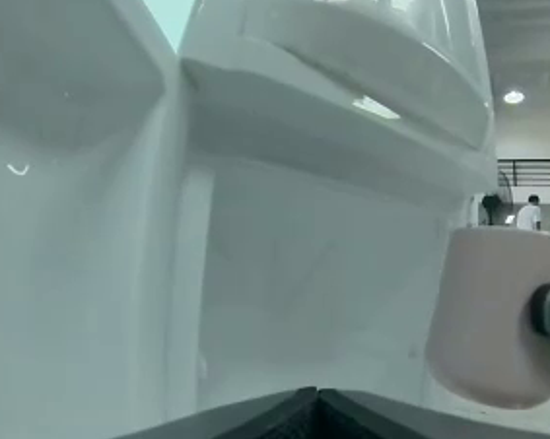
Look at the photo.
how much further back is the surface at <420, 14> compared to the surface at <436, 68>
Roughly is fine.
10 centimetres.
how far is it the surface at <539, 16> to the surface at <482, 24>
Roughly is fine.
58 centimetres.
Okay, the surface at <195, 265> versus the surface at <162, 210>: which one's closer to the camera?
The surface at <162, 210>.
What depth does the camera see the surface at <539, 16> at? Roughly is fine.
188 centimetres.
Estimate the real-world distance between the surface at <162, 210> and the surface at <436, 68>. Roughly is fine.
19 centimetres.
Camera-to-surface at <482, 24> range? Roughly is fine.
228 centimetres.
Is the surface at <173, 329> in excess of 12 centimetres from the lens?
Yes.
